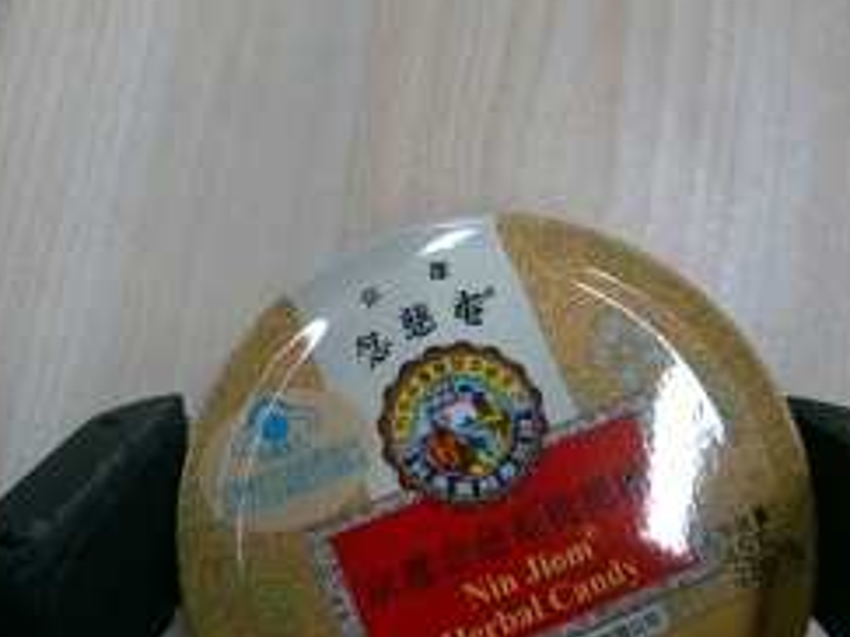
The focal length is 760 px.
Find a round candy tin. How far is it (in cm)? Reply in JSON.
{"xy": [498, 512], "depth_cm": 7.1}
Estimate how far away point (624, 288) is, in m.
0.075
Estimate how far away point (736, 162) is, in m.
0.116
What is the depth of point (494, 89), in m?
0.117
